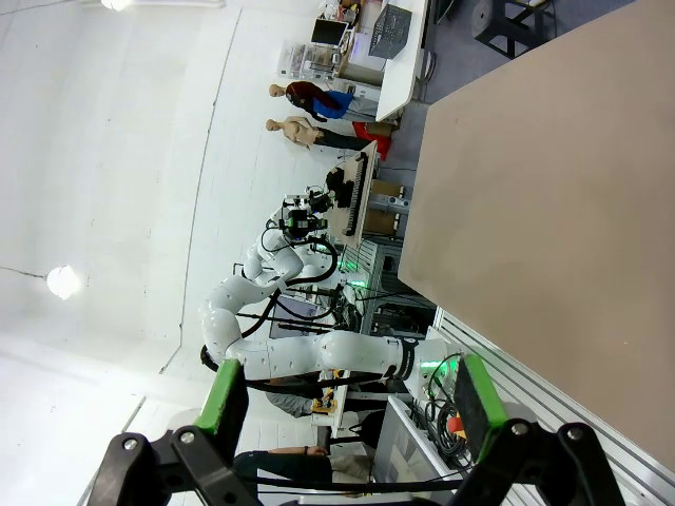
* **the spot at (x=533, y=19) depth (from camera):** 5.8 ft.
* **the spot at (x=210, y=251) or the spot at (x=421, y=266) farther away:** The spot at (x=210, y=251).
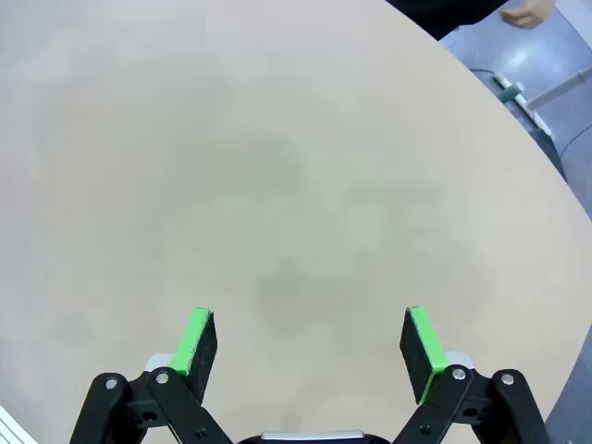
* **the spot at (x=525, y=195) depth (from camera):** 1.0 ft.
